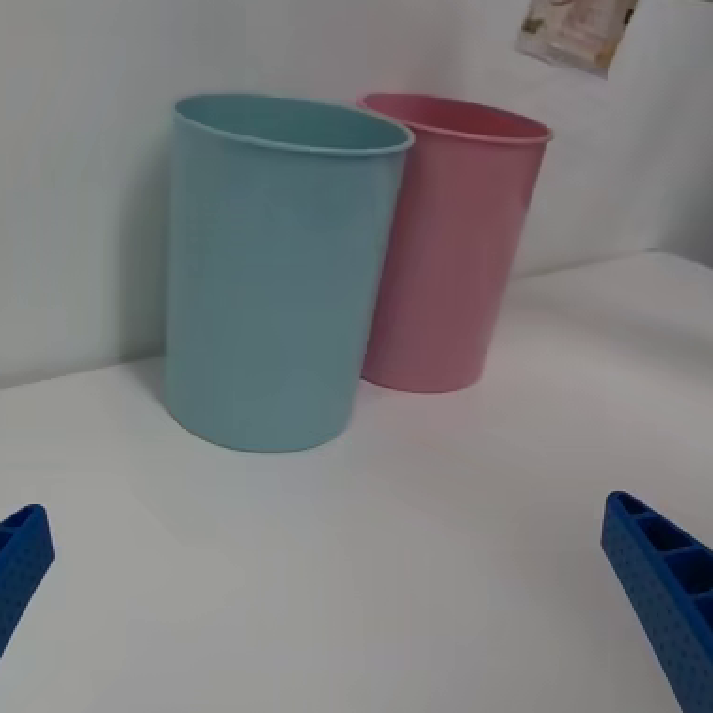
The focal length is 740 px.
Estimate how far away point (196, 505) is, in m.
0.437
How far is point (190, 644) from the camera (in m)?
0.346
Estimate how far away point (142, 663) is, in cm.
33.3
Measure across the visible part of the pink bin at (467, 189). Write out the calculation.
True size ~ 25.2 cm
Opposite edges: (456, 100), (456, 388)
Apparent size = 388 - 100 = 288 px
